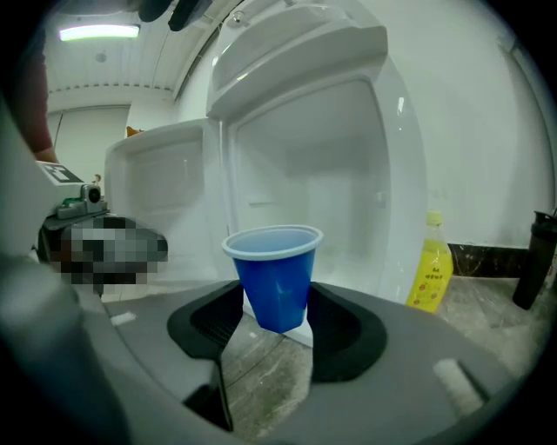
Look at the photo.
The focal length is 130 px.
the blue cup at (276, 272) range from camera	6.8 cm
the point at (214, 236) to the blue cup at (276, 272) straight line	21.4 cm
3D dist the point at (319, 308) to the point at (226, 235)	21.8 cm
